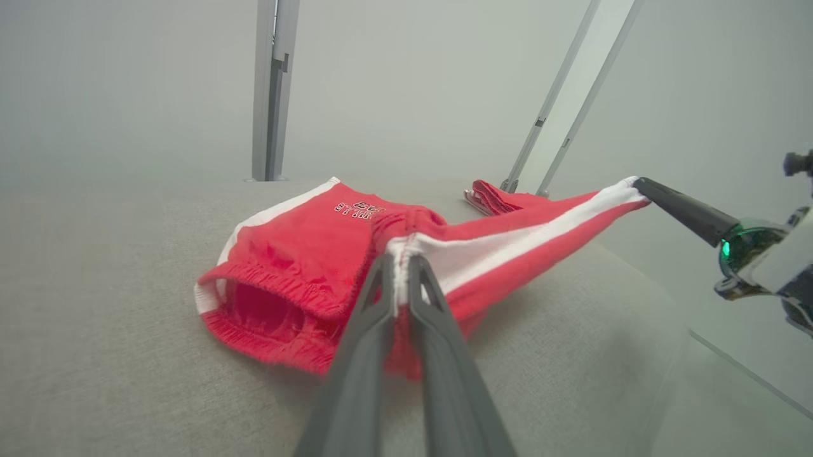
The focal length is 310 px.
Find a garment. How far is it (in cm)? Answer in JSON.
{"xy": [258, 322], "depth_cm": 19.9}
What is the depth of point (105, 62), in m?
0.45
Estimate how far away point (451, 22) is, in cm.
77.1
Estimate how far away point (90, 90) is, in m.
0.46
